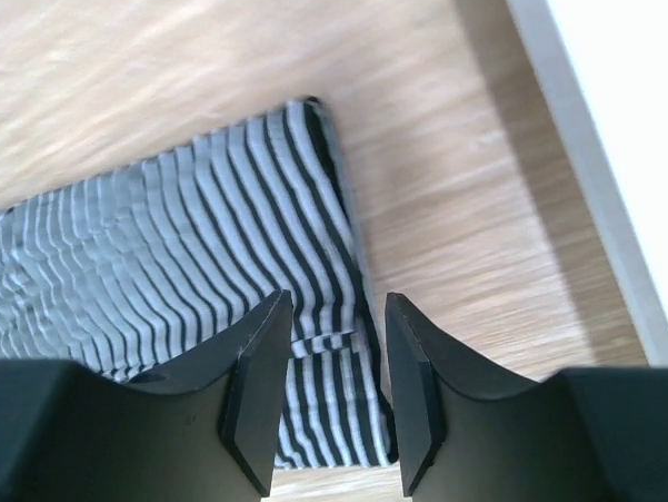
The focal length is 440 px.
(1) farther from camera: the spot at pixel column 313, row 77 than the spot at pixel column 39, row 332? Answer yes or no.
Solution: no
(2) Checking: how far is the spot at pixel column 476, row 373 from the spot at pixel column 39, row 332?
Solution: 27.6 cm
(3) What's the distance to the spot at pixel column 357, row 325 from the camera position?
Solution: 20.2 cm
